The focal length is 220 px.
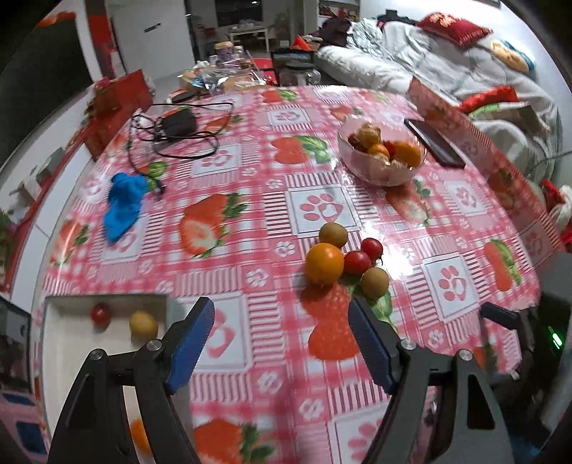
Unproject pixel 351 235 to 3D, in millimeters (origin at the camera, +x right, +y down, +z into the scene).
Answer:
(75, -9, 222)

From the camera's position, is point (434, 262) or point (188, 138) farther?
point (188, 138)

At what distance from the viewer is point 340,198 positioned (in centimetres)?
24.9

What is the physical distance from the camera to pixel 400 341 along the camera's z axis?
0.239ft

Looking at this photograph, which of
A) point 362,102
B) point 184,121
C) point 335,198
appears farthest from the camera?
point 362,102

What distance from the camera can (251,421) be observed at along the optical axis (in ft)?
0.432

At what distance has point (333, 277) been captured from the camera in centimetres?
17.9

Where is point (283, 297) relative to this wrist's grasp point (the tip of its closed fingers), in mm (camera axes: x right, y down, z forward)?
(3, 13, 59)

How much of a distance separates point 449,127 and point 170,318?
618 mm

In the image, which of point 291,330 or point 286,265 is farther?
point 286,265

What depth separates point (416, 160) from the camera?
221 millimetres

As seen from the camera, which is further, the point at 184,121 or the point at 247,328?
the point at 184,121

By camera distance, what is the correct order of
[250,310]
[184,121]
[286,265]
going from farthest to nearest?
[184,121] > [286,265] > [250,310]

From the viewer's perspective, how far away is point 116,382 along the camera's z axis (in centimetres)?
5.6

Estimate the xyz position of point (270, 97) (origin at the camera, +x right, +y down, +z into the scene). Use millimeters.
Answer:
(-24, -341, 433)

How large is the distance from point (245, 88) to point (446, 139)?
0.654 meters

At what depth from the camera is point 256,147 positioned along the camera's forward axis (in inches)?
12.28

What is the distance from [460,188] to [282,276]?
0.322 m

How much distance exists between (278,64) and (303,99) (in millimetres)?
480

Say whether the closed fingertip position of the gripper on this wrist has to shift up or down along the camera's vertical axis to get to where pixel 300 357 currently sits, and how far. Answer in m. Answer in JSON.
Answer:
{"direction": "down", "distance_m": 0.057}

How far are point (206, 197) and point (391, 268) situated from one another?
0.227 meters

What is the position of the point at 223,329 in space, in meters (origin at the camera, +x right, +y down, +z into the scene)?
(-0.049, 0.074, 0.176)

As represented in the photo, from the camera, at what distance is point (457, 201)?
0.247m

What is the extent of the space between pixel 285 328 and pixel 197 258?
11.2 centimetres

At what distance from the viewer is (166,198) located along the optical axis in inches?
10.46

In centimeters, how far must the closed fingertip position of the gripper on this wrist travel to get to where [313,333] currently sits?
6.3

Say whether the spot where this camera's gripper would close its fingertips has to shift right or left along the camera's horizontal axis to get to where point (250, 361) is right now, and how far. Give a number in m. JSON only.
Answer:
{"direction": "left", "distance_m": 0.024}
